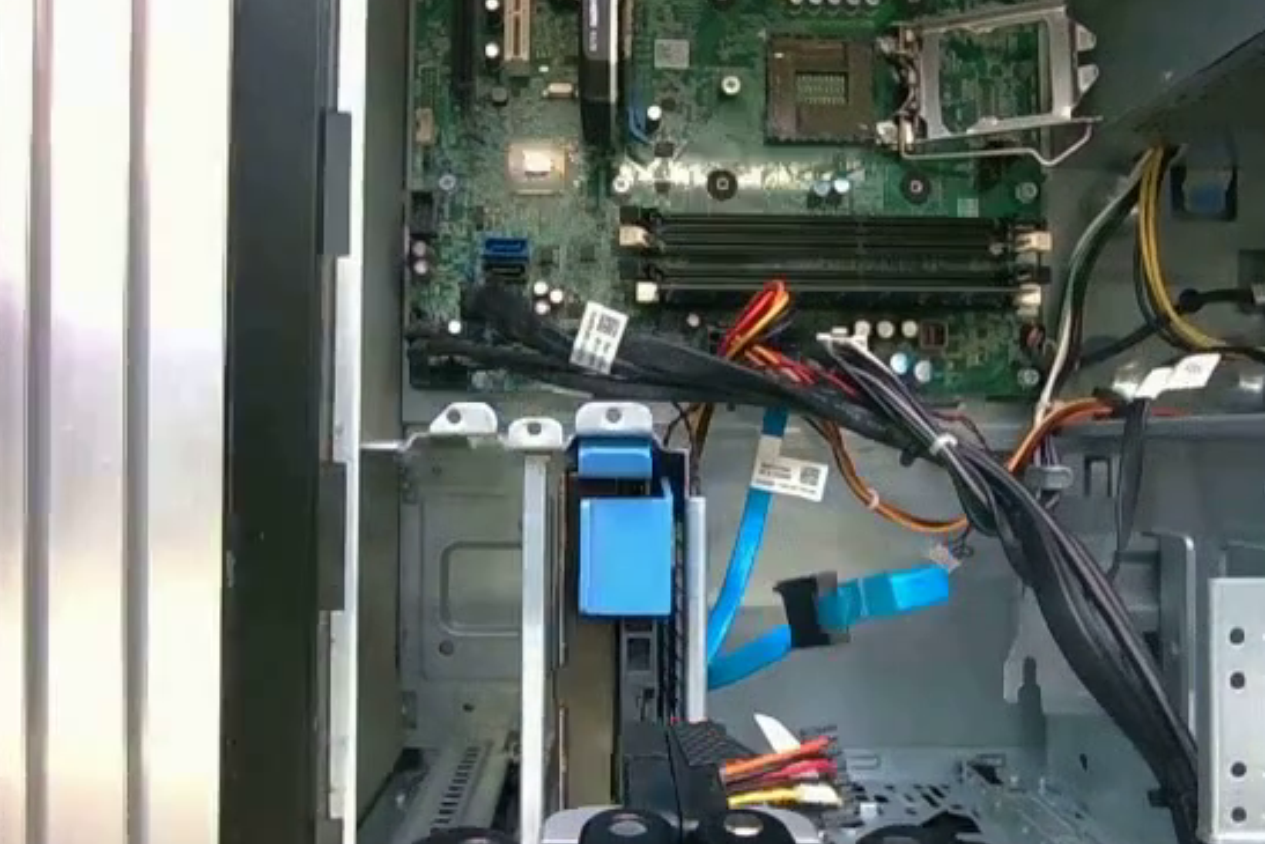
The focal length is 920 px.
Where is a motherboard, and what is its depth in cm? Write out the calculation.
Location: (685, 61)
Edge pixels: (412, 122), (1009, 122)
Size in pixels = 1009 - 412 = 597 px
Physical size: about 22.6 cm
Distance from the camera = focal length * physical size / size in pixels = 920 * 22.6 / 597 = 34.8 cm
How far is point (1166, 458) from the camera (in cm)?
27.5
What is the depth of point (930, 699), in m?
0.363
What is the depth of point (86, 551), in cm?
36.4
